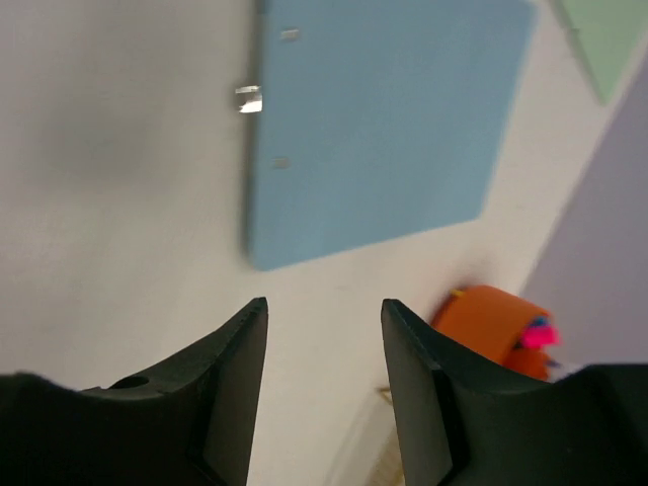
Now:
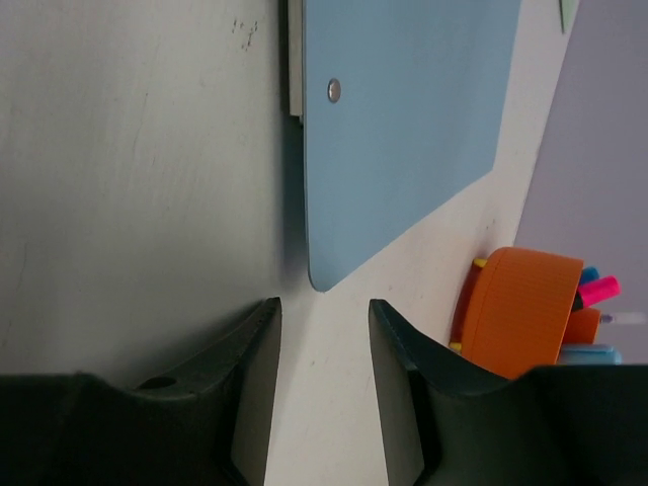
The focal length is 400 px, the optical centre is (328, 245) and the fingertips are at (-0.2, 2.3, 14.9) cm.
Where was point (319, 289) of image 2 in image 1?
[253, 270]
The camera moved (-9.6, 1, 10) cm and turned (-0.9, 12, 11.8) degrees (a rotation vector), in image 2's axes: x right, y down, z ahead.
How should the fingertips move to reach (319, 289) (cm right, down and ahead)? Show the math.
Match in image 1: (253, 270)
Lens distortion: small
With the camera's turn undone = (253, 270) rotated by (0.9, -12, -11.8) degrees = (169, 290)
Shift in x = 169 - 319 = -150 px
Pixels from centre = 169 - 328 = -159 px
Depth = (focal length * move right - pixels from centre * move ahead) / shift = (400 * (-9.6) - (-159) * 10) / (-150) = (-3840 - (-1590)) / (-150) = -2250 / (-150) = 15.0 cm
Right of the camera = (x - centre x) * depth / focal length = (319 - 328) * 15.0 / 400 = -0.3 cm
Down from the camera = (y - centre y) * depth / focal length = (289 - 245) * 15.0 / 400 = 1.6 cm
Offset = (right, down, depth) - fingertips = (-0.3, 1.6, 15.0) - (-0.2, 2.3, 14.9) = (-0.1, -0.7, 0.1) cm
Would closing now pinch that exact spot? maybe
